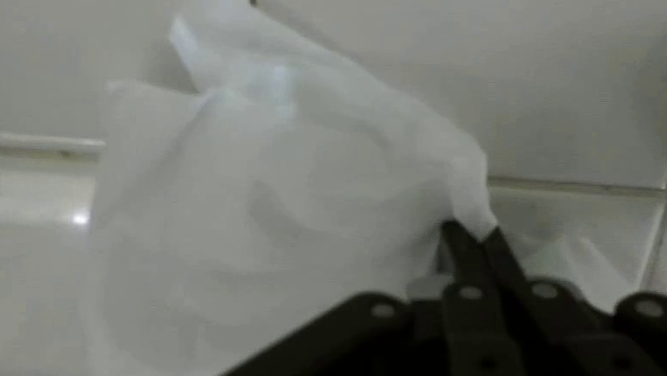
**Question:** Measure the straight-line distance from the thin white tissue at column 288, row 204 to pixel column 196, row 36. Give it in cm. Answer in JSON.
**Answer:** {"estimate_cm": 4.6}

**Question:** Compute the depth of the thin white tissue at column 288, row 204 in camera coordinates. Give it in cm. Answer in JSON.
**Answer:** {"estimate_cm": 16.2}

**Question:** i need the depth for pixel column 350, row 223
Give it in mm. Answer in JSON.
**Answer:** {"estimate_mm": 163}

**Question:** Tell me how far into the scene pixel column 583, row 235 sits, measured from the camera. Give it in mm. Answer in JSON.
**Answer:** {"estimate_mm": 171}

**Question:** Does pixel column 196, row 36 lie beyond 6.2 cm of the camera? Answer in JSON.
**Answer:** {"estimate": true}

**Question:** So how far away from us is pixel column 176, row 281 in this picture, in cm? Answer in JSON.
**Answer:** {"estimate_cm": 17.1}

